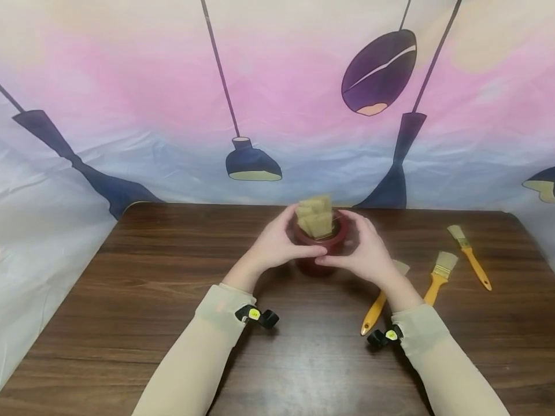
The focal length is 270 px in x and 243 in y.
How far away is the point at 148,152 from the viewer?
1.888ft

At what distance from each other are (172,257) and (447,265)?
59.9cm

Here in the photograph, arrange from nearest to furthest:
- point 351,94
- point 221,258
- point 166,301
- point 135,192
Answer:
point 351,94 < point 166,301 < point 221,258 < point 135,192

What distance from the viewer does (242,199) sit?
0.711 meters

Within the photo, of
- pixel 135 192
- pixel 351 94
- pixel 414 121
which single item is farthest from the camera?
pixel 135 192

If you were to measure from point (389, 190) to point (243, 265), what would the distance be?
0.363m

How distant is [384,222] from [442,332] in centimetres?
31.8

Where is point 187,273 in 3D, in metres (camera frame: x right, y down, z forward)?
(-0.188, 0.153, 0.604)

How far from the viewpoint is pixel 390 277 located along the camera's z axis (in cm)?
42.0

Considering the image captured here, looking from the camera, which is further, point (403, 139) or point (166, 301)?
point (166, 301)

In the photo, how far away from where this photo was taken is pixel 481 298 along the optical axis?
1.617ft

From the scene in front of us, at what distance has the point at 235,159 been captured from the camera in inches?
21.60

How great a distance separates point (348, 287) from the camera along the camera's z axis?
1.788 feet

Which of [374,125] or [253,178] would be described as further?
[253,178]

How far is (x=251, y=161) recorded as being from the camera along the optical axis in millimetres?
555

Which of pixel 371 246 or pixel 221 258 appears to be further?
pixel 221 258

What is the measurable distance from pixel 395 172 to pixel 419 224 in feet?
0.611

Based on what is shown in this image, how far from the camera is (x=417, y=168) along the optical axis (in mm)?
512

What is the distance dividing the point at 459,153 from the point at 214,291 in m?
0.504

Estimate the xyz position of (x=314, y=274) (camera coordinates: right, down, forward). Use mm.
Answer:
(78, 156, 569)

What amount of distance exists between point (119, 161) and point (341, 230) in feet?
1.508

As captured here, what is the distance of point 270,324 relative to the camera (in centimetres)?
44.8

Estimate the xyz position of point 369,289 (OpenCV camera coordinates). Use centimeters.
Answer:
(18.8, 18.6, 54.0)
